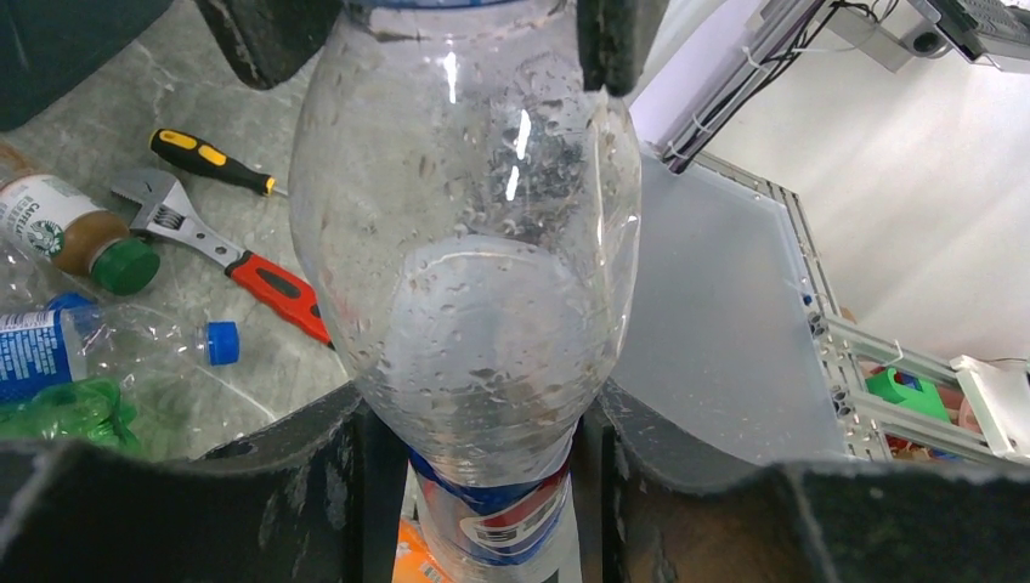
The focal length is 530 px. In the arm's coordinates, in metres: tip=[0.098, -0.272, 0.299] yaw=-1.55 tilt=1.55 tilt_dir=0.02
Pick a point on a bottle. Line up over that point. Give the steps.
Bottle: at (55, 224)
Going straight down, the gripper lands at: (348, 553)
Error right in the image ≈ -0.240 m
Error up in the image ≈ 0.170 m
Image right, in the arm's axes = (cos(yaw), sin(yaw)) = (cos(-1.55), sin(-1.55)) = (0.021, -1.000)
Image up, in the arm's axes = (-sin(yaw), cos(yaw)) = (1.000, 0.021)
Move = error right × image right + error up × image up = -0.240 × (0.021, -1.000) + 0.170 × (1.000, 0.021) = (0.165, 0.244) m
New position = tip + move = (0.098, -0.272) + (0.165, 0.244) = (0.263, -0.028) m
Distance to move = √(0.165² + 0.244²) = 0.295 m
Lined up already (within 0.02 m)? 0.295 ≥ 0.02, so no
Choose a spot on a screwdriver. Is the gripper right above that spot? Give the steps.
Screwdriver: at (184, 151)
Going straight down, the gripper lands at: (348, 553)
Error right in the image ≈ -0.206 m
Error up in the image ≈ 0.290 m
Image right, in the arm's axes = (cos(yaw), sin(yaw)) = (cos(-1.55), sin(-1.55)) = (0.021, -1.000)
Image up, in the arm's axes = (-sin(yaw), cos(yaw)) = (1.000, 0.021)
Move = error right × image right + error up × image up = -0.206 × (0.021, -1.000) + 0.290 × (1.000, 0.021) = (0.286, 0.212) m
New position = tip + move = (0.098, -0.272) + (0.286, 0.212) = (0.384, -0.060) m
Distance to move = √(0.286² + 0.212²) = 0.356 m
Lined up (within 0.02 m)? 0.356 ≥ 0.02, so no
